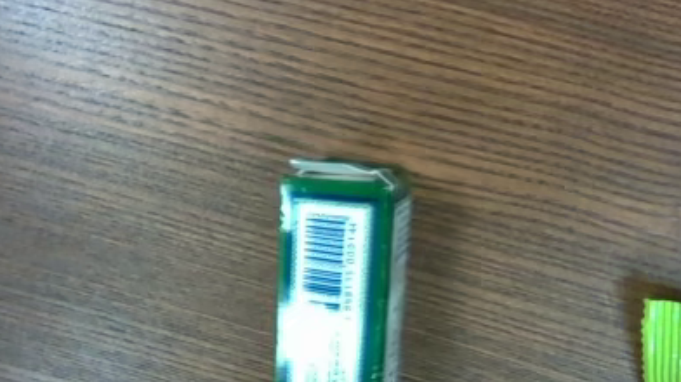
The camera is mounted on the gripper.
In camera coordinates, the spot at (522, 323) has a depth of 6.2 in.
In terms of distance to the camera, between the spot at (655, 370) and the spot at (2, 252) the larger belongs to the spot at (2, 252).
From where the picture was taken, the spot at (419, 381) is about 6.4 in away.
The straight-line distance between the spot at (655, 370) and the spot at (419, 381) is 2.6 in.
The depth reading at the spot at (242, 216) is 6.4 in.
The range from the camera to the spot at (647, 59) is 5.7 in.
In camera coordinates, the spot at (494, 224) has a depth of 6.1 in.
